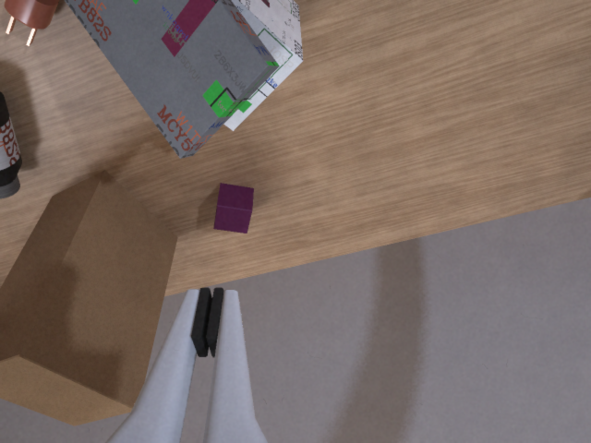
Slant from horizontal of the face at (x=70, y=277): 90°
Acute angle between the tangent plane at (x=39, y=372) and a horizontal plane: 0°
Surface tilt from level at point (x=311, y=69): 0°
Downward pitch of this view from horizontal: 44°
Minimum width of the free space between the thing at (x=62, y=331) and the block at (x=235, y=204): 0.06 metres
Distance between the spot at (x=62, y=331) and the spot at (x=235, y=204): 0.17 metres
